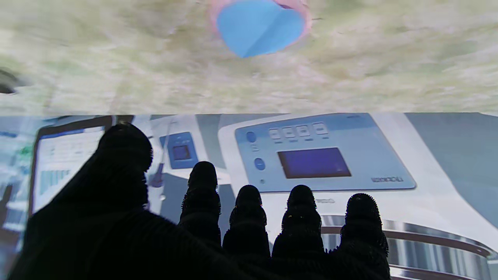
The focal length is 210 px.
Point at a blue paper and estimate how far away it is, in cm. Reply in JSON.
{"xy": [260, 27], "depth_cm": 19.3}
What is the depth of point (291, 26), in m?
0.189
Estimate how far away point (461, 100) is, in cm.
32.4
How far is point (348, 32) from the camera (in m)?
0.195
